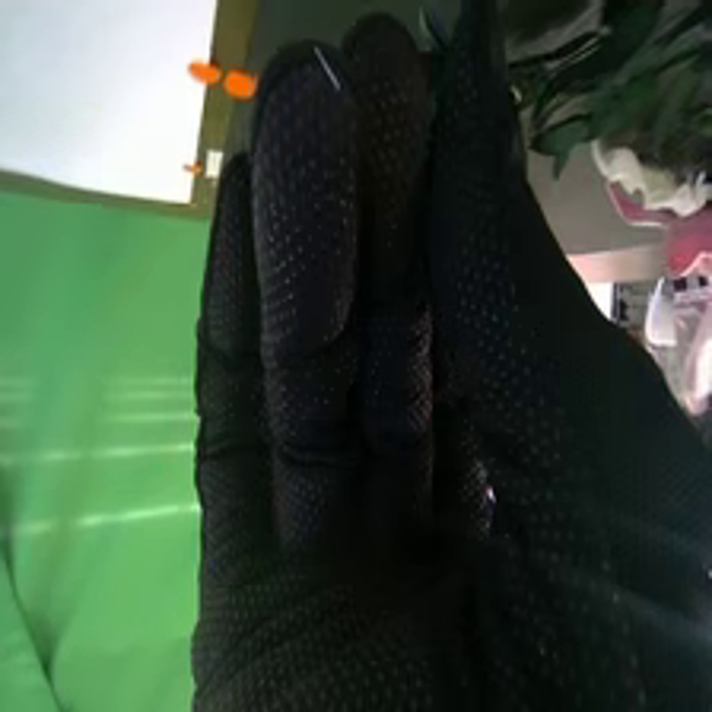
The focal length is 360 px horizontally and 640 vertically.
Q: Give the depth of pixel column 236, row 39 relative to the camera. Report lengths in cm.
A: 13.5
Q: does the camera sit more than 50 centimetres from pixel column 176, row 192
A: No
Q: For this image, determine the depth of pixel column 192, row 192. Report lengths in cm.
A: 29.5
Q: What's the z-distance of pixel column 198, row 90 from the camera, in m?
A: 0.165
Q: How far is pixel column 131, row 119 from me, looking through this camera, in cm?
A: 19.0
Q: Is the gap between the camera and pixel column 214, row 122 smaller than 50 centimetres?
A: Yes
